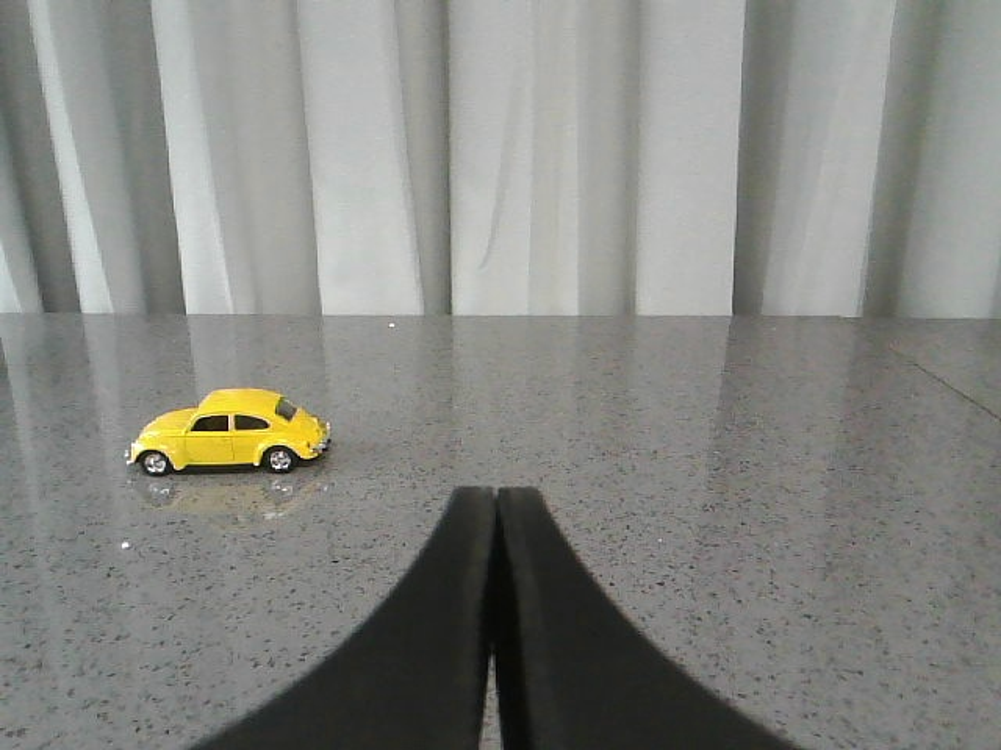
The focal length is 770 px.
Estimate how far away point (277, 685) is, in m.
0.280
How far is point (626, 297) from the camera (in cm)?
77.3
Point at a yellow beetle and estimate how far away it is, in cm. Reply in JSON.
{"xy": [241, 425], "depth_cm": 43.6}
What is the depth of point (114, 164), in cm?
73.1
